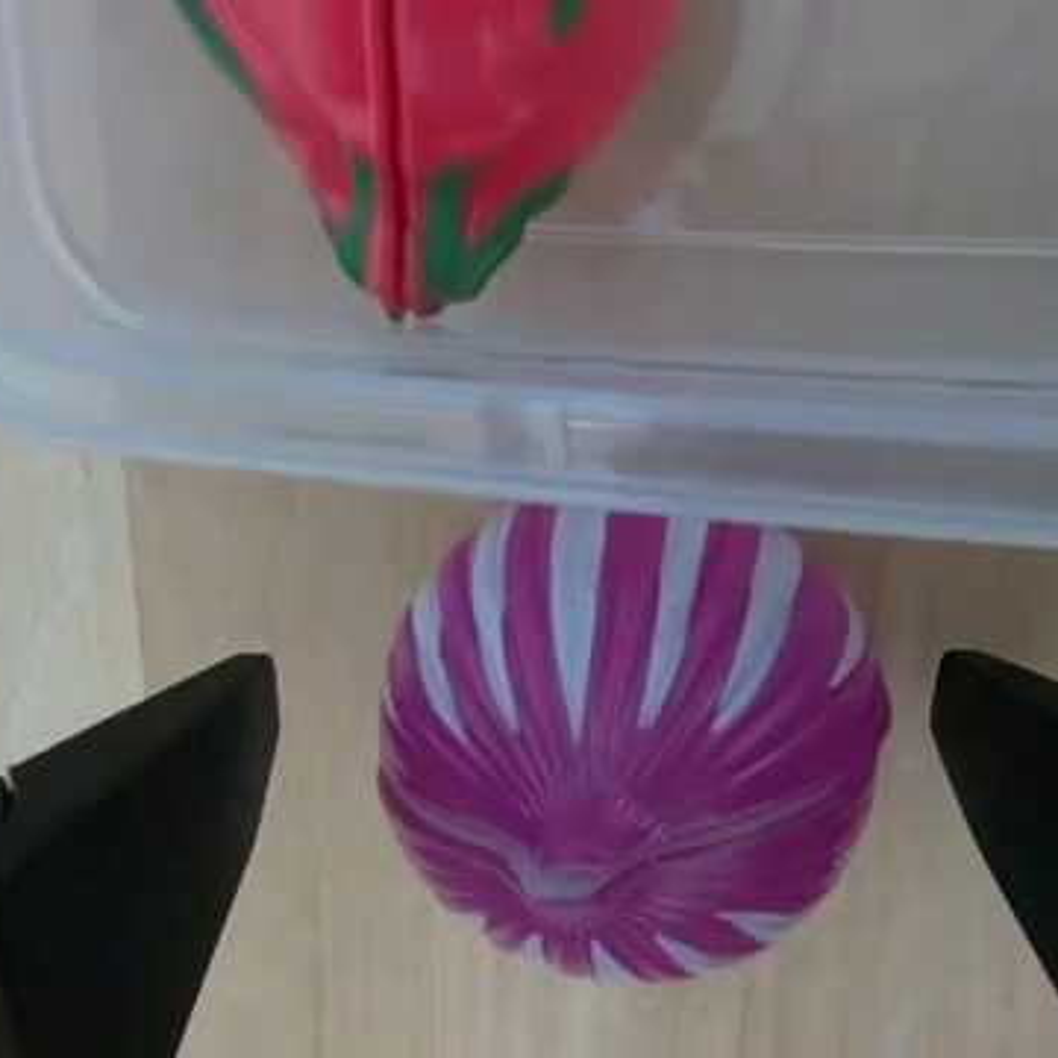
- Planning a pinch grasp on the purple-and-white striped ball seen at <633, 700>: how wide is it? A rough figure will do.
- About 5 centimetres.
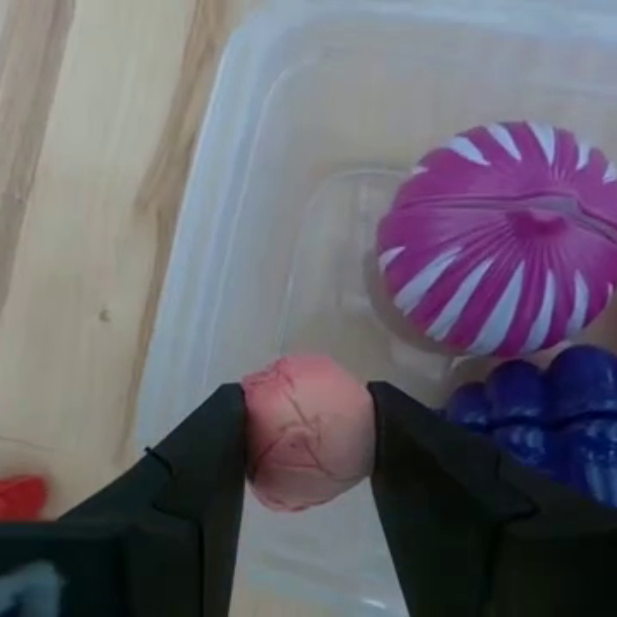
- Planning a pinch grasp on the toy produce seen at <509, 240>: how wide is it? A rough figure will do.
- About 5 centimetres.
